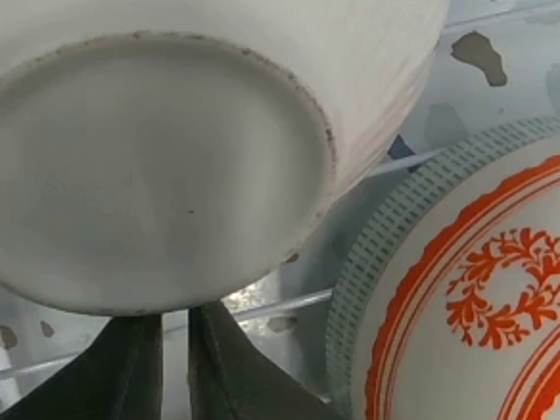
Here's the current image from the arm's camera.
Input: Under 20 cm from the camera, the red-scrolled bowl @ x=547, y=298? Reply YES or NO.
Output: YES
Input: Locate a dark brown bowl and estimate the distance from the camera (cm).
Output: I don't see any dark brown bowl in this image.
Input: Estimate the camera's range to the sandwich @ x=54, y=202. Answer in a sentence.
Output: I can't see the sandwich here.
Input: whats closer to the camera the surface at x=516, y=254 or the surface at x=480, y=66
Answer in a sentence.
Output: The surface at x=516, y=254 is in front.
